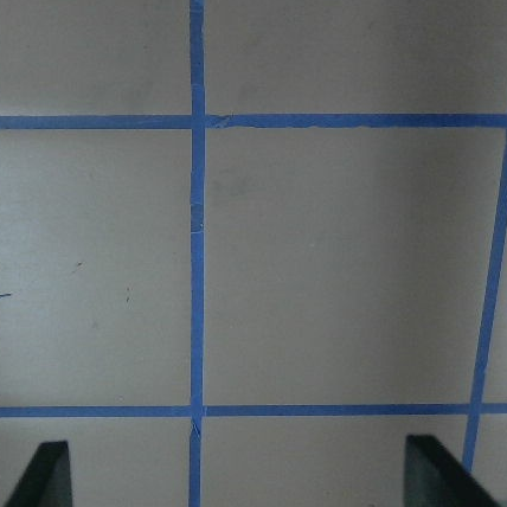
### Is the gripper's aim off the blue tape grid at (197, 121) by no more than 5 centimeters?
no

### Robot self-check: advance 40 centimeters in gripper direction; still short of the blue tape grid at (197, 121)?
no

